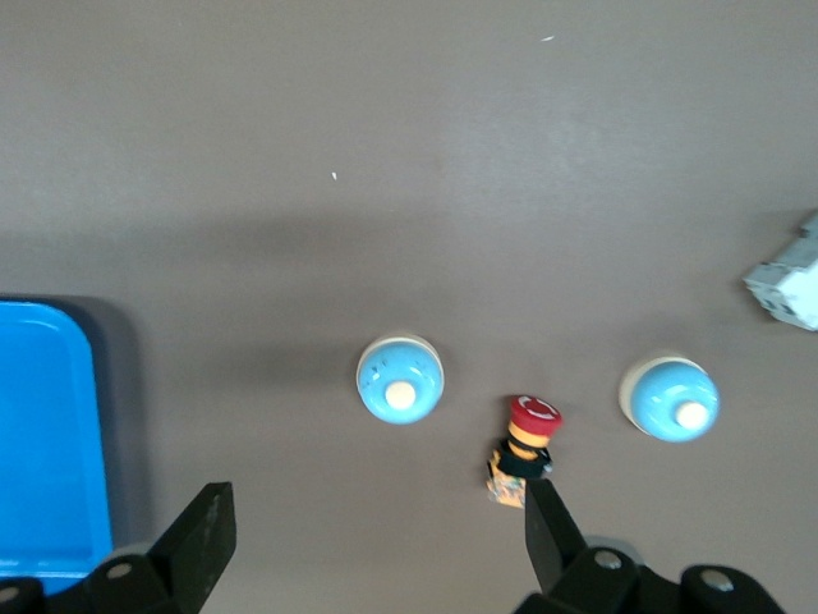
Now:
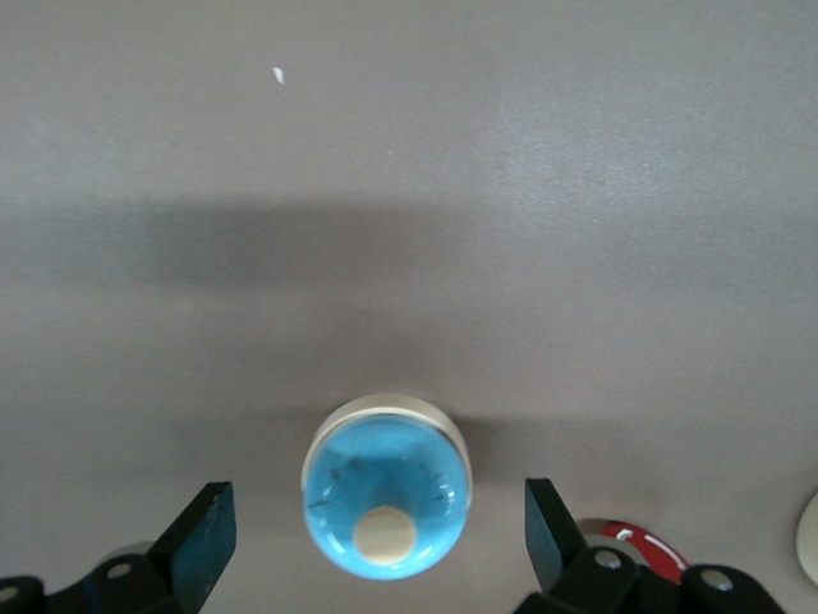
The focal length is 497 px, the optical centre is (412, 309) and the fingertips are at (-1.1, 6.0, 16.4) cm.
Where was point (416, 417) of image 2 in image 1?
[415, 343]
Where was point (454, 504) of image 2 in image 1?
[434, 383]
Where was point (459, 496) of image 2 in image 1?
[437, 380]
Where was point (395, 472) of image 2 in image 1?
[405, 367]
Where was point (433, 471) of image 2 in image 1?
[424, 369]
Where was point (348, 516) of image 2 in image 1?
[382, 387]
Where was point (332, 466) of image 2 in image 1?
[373, 365]
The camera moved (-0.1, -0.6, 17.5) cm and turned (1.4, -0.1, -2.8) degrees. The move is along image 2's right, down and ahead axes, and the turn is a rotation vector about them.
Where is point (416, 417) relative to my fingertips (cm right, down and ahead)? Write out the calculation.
In image 1: (415, 343)
Lens distortion: small
With the camera's turn undone = (415, 343) rotated by (-1.4, 0.1, 2.8) degrees = (414, 355)
Shift in y = 355 - 417 = -62 px
Pixels from centre = 355 - 309 = 46 px
Depth = (focal length * move down - pixels from centre * move ahead) / shift = (497 * (-0.6) - 46 * 17.5) / (-62) = (-298.2 - 805) / (-62) = -1103.2 / (-62) = 17.8 cm
Right of the camera = (x - centre x) * depth / focal length = (416 - 412) * 17.8 / 497 = 0.1 cm
Down from the camera = (y - centre y) * depth / focal length = (417 - 309) * 17.8 / 497 = 3.9 cm
From the fingertips = (right, down, depth) - fingertips = (0.1, 3.9, 17.8) - (-1.1, 6.0, 16.4) = (1.2, -2.1, 1.4) cm
Between the fingers? no
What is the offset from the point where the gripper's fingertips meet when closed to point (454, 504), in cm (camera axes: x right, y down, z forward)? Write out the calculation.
In image 1: (434, 383)
Lens distortion: small
With the camera's turn undone = (434, 383) rotated by (-1.4, 0.1, 2.8) degrees = (431, 396)
Shift in y = 396 - 504 = -108 px
Pixels from centre = 396 - 309 = 87 px
Depth = (focal length * move down - pixels from centre * move ahead) / shift = (497 * (-0.6) - 87 * 17.5) / (-108) = (-298.2 - 1522.5) / (-108) = -1820.7 / (-108) = 16.9 cm
Right of the camera = (x - centre x) * depth / focal length = (454 - 412) * 16.9 / 497 = 1.4 cm
Down from the camera = (y - centre y) * depth / focal length = (504 - 309) * 16.9 / 497 = 6.6 cm
From the fingertips = (right, down, depth) - fingertips = (1.4, 6.6, 16.9) - (-1.1, 6.0, 16.4) = (2.5, 0.6, 0.5) cm
Between the fingers? maybe
